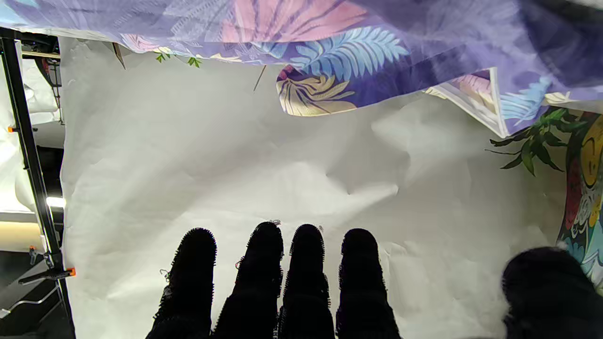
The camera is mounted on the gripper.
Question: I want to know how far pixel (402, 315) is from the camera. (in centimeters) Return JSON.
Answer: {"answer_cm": 88.6}

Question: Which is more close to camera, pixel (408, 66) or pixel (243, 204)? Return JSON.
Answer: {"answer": "pixel (408, 66)"}

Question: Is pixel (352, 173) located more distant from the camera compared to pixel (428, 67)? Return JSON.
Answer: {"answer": true}

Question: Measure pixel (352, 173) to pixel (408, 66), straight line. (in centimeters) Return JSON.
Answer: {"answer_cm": 61.3}

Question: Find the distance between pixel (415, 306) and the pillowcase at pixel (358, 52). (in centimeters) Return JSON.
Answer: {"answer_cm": 96.1}

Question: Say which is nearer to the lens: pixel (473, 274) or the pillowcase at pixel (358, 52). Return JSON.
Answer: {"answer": "pillowcase at pixel (358, 52)"}

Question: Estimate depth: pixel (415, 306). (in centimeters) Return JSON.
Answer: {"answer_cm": 89.2}

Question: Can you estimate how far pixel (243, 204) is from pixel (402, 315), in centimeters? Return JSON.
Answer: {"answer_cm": 67.8}

